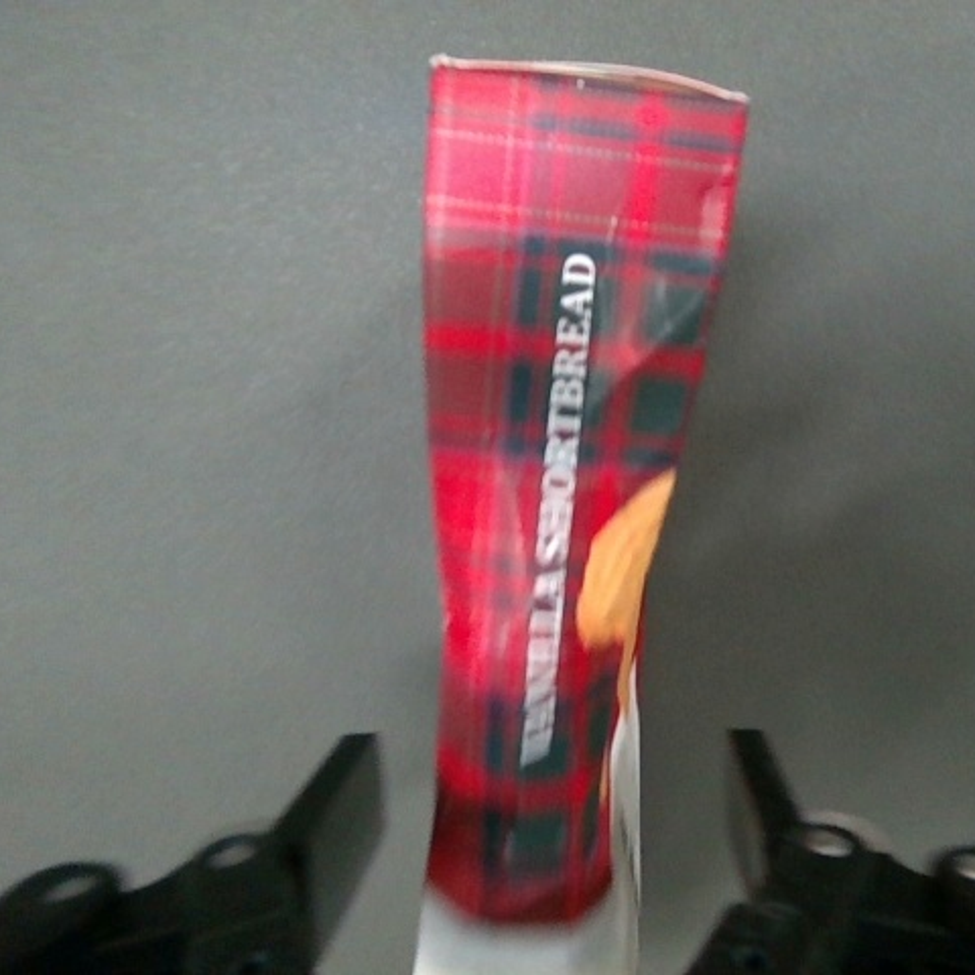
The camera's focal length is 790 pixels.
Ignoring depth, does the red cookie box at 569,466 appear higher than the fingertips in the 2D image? yes
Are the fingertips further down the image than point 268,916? no
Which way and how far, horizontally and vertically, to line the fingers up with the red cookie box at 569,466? right 0.7 cm; up 6.5 cm
